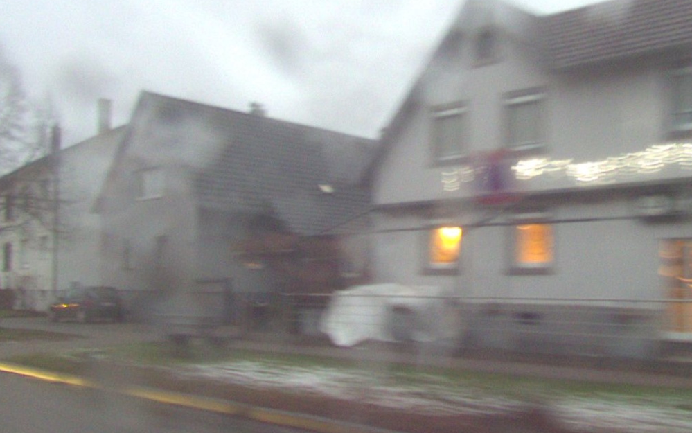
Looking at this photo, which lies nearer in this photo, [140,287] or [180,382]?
[180,382]

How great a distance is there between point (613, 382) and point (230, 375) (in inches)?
218

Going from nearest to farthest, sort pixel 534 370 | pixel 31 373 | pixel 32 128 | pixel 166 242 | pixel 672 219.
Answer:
pixel 534 370
pixel 31 373
pixel 672 219
pixel 32 128
pixel 166 242

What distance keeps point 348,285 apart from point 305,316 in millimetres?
2828

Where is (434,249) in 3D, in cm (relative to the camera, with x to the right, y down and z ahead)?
(245, 88, 1876)

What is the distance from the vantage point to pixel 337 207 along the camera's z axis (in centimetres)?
2982

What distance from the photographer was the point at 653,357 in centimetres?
1117

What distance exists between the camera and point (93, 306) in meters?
26.8

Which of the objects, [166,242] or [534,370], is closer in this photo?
[534,370]

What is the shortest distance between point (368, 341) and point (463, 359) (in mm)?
2946

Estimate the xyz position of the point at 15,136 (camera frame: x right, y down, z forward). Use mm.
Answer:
(-10735, -2485, 24151)

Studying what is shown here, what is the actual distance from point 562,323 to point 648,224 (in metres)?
2.98

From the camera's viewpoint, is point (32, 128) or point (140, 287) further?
point (140, 287)

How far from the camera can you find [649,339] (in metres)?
11.4

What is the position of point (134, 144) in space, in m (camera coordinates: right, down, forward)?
(-8.54, -2.80, 29.66)

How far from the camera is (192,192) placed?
26.6 metres

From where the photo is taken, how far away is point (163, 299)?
1076 inches

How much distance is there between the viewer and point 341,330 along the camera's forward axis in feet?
53.3

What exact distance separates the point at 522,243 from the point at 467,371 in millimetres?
6930

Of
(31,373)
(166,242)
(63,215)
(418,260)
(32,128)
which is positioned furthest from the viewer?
(63,215)

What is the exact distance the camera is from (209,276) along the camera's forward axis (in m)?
26.3

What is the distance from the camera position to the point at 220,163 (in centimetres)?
2806

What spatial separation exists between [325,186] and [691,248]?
748 inches
